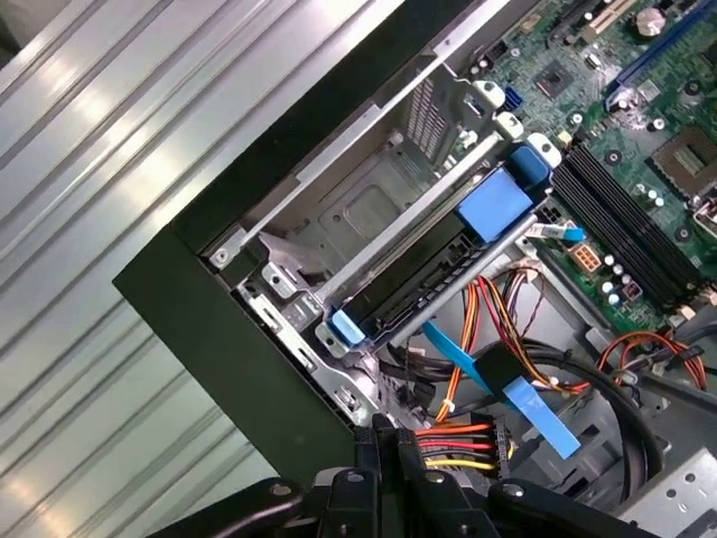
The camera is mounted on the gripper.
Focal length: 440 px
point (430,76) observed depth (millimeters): 212
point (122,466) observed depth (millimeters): 370
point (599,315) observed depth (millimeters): 332
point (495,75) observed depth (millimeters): 326
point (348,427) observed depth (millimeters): 182
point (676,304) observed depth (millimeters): 310
